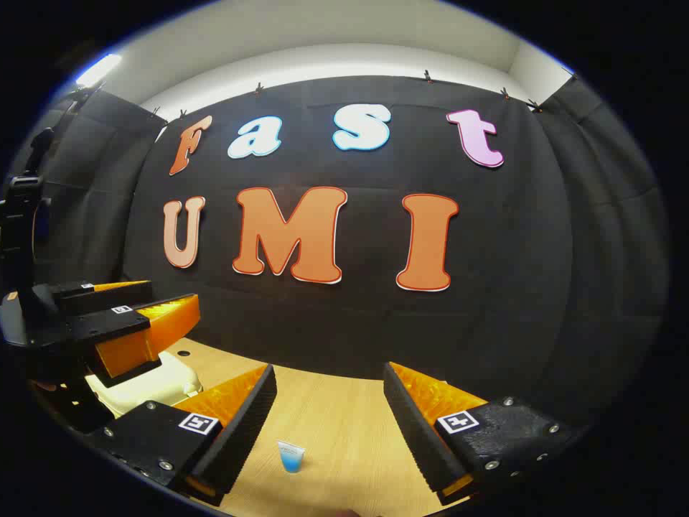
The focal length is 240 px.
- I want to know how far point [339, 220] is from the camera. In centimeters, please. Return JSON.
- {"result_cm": 61}
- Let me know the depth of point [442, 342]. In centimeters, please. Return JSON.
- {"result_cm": 61}
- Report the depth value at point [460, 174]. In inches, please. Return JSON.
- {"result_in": 22}
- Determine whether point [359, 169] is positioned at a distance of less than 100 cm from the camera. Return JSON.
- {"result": true}
